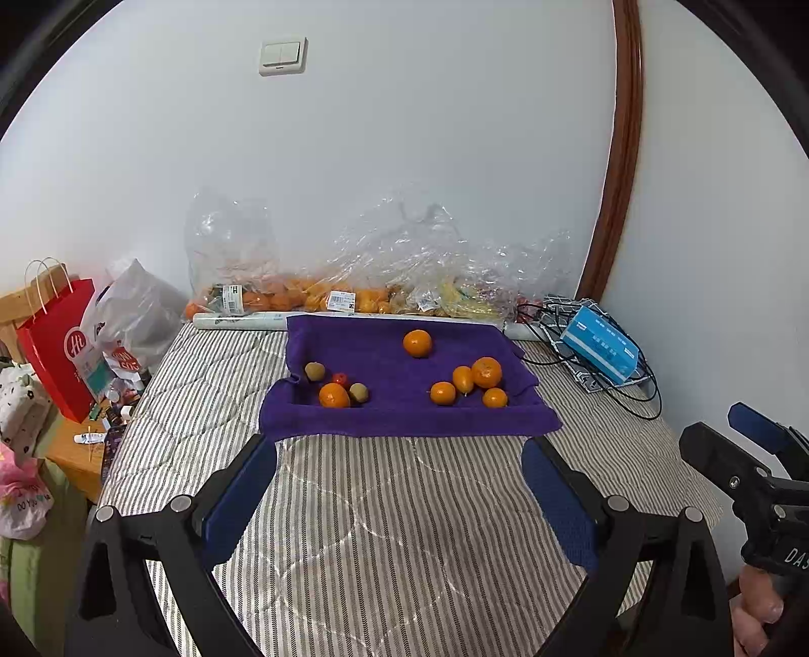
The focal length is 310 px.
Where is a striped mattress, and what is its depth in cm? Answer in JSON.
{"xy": [374, 546], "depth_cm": 25.1}
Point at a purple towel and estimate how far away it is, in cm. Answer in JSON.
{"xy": [366, 349], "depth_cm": 49.2}
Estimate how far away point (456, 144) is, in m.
0.515
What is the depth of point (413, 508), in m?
0.290
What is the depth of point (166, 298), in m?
0.559
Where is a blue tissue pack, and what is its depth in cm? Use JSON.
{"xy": [591, 336], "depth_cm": 48.7}
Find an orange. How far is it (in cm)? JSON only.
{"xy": [487, 373], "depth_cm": 40.1}
